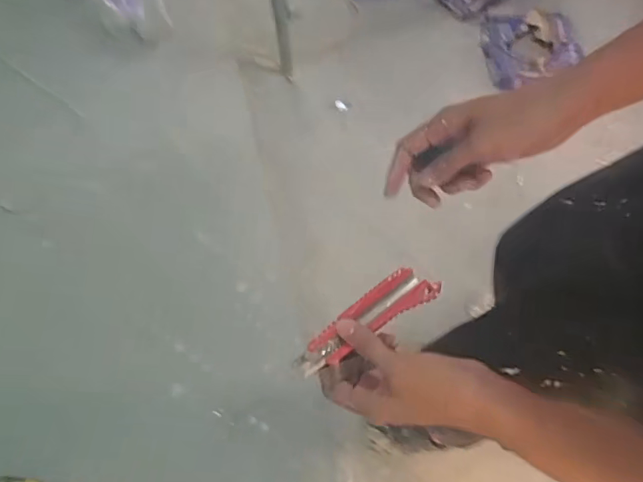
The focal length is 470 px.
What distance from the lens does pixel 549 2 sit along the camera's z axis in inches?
59.78

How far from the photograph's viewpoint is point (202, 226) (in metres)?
1.376

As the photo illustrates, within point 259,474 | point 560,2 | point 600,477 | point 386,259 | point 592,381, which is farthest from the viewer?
point 560,2

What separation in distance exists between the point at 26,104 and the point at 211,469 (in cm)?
122.1

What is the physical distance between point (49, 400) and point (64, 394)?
0.125ft

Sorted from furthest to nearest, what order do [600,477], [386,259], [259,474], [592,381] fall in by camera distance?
[386,259] → [259,474] → [592,381] → [600,477]

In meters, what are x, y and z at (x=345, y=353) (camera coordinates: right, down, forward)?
(0.021, 0.097, 0.406)

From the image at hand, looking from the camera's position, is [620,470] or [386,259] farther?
[386,259]

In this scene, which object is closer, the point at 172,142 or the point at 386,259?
the point at 386,259

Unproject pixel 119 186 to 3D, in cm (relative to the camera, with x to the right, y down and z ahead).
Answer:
(-60.7, -16.5, 140.8)

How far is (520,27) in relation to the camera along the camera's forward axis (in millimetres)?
1448

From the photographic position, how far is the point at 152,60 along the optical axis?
151.0cm

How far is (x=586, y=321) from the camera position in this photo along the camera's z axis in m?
0.511

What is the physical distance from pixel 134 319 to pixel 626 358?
3.804 feet

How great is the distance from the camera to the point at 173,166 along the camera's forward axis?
1.495 m

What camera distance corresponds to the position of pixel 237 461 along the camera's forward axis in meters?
1.149

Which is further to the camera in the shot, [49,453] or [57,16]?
[57,16]

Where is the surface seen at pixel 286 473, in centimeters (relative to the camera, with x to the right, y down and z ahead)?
(-8.5, 56.1, 113.5)

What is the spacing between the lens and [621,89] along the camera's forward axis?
371 mm

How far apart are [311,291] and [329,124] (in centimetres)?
54.6

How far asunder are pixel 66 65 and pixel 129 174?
0.417 m

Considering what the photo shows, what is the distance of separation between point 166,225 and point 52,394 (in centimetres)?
53.7

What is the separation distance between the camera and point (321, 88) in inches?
62.24
